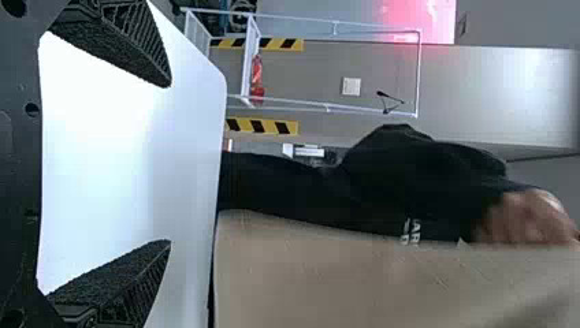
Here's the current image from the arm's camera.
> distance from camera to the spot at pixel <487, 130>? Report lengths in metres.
About 1.994 metres from the camera.
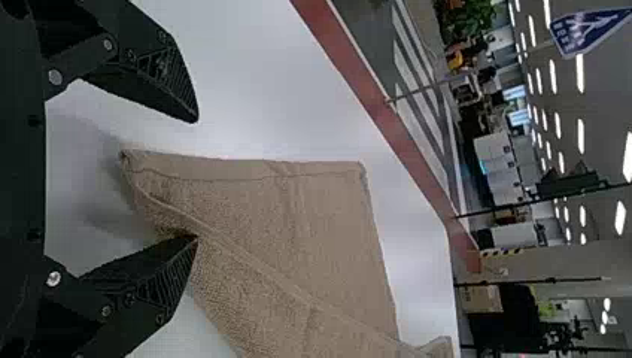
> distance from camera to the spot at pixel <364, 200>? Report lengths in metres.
About 0.448 metres from the camera.
